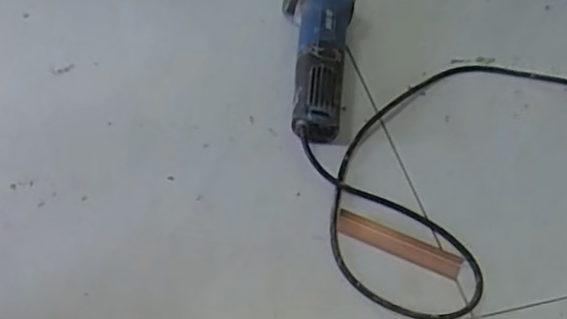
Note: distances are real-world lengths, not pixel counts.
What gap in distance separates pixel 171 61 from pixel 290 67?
0.15m

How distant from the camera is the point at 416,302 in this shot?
59.8 centimetres

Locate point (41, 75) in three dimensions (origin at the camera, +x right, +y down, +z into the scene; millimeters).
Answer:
(-289, -99, 737)

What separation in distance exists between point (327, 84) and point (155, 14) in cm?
26.9

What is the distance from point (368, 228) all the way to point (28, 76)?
433mm

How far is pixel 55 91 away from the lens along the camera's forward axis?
73.1 centimetres

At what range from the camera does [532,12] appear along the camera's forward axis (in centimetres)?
85.6

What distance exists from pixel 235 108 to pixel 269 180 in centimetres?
10.7

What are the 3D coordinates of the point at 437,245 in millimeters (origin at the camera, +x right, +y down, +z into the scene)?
(155, 87, 638)

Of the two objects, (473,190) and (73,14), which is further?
(73,14)

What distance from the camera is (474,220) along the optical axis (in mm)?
648

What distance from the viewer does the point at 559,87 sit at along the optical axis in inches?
29.73

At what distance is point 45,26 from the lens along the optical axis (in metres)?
0.78

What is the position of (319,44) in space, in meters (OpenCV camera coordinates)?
(0.039, -0.128, 0.722)

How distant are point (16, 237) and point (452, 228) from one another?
44.4 centimetres

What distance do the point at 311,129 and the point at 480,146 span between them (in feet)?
0.61

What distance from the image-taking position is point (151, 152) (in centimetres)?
69.4

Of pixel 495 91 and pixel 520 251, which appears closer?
pixel 520 251

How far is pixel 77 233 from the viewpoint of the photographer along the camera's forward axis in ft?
2.05

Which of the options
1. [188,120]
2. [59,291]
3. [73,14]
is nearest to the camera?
[59,291]

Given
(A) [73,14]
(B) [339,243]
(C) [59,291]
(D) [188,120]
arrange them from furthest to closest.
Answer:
(A) [73,14]
(D) [188,120]
(B) [339,243]
(C) [59,291]

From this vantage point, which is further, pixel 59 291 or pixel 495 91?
pixel 495 91

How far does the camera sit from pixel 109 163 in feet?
2.22
